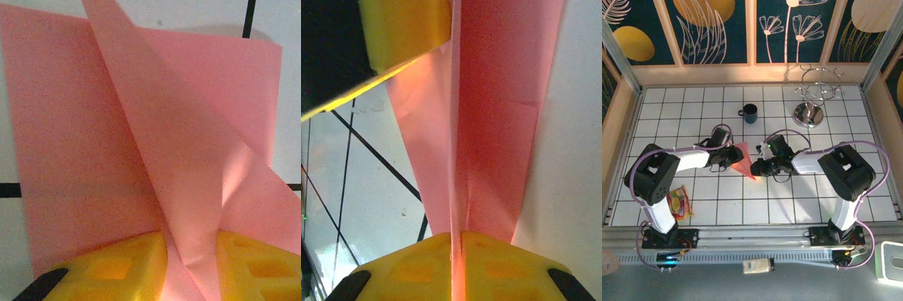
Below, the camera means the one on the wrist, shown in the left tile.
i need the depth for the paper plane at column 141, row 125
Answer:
~77 mm
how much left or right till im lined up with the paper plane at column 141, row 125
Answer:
15 mm to the left
